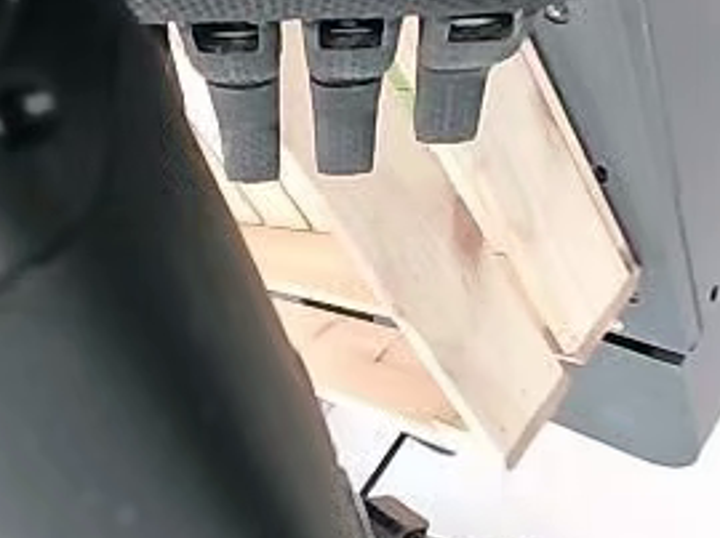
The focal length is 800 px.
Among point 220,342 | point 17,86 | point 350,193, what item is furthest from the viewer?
point 350,193

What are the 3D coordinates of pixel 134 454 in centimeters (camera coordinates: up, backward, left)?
(-1.6, -6.5, 1.9)

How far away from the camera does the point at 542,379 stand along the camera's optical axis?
44.3cm

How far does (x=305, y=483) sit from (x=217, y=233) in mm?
31

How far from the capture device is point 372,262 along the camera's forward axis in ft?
1.166

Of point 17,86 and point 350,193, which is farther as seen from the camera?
point 350,193

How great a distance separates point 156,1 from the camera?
0.281 ft

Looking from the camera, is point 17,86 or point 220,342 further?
point 220,342

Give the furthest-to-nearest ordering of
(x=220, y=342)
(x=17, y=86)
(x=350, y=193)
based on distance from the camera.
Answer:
(x=350, y=193) → (x=220, y=342) → (x=17, y=86)

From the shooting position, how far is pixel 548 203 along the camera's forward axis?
414mm

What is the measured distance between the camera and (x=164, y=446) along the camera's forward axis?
2.65 inches

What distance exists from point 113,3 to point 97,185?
0.57 inches

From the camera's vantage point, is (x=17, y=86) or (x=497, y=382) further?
(x=497, y=382)

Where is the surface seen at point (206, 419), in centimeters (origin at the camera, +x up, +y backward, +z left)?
(-1.4, -7.1, 1.4)

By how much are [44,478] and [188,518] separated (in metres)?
0.015

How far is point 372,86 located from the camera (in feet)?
0.597

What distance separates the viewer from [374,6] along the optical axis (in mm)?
88

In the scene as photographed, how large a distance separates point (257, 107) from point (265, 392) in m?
0.105

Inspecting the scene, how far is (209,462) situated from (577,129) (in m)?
0.365

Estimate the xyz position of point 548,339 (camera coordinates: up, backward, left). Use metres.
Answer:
(-0.038, -0.444, -0.097)

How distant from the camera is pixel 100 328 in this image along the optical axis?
0.060 m

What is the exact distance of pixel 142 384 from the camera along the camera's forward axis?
64mm

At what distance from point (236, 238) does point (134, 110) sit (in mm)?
19
